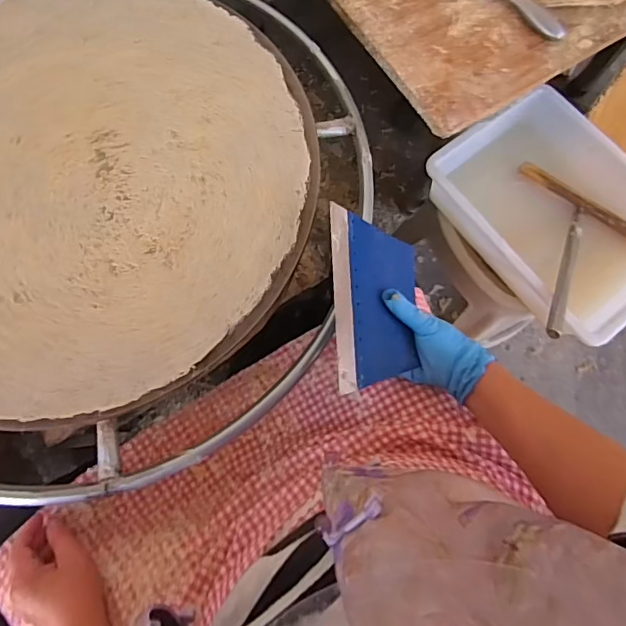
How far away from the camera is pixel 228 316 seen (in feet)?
1.766

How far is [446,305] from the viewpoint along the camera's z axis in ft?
3.799

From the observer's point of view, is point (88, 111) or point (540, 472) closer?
point (540, 472)

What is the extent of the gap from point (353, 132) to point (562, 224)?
16.35 inches

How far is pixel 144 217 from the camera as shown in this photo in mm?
553

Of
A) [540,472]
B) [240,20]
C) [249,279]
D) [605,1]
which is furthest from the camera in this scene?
[605,1]

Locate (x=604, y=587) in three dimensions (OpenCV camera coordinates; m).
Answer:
(0.114, 0.104, 0.220)

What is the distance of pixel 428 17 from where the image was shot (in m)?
0.654

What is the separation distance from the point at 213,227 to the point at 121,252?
0.105 metres

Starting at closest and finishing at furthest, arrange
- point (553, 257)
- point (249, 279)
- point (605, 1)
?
point (249, 279), point (605, 1), point (553, 257)

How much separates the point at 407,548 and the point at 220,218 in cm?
39.6

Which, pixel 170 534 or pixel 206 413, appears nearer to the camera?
pixel 170 534

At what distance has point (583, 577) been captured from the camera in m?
0.229

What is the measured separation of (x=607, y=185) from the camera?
0.805 meters

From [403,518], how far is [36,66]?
655mm

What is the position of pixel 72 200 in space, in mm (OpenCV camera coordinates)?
(-278, -133, 552)

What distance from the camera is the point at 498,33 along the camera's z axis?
0.654m

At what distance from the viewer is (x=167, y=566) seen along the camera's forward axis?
0.558 m

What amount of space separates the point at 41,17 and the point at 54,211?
28.4cm

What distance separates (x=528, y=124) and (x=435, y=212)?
21.5 centimetres

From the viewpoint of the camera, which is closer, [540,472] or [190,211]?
[540,472]

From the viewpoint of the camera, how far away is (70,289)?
1.754 feet

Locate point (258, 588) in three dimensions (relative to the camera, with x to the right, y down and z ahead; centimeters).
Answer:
(-3.9, 18.5, 38.0)
